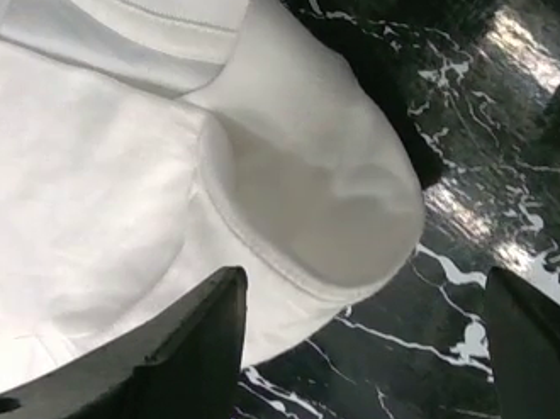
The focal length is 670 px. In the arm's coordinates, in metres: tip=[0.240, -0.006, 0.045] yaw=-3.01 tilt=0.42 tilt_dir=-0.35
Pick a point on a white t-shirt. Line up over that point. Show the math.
White t-shirt: at (151, 131)
Spot straight below the gripper: (395, 226)
Error right in the picture ≈ -0.077 m
Error up in the picture ≈ 0.004 m
Picture right, in the arm's axes = (cos(yaw), sin(yaw)) = (cos(-3.01), sin(-3.01)) = (-0.991, -0.131)
Picture up, in the arm's axes = (-sin(yaw), cos(yaw)) = (0.131, -0.991)
Move = error right · picture right + error up · picture up = -0.077 · (-0.991, -0.131) + 0.004 · (0.131, -0.991) = (0.077, 0.006) m
Target = tip + move = (0.240, -0.006) + (0.077, 0.006) = (0.317, 0.000) m
Length of the move = √(0.077² + 0.006²) = 0.077 m
Lined up already (within 0.02 m)? 0.077 ≥ 0.02, so no
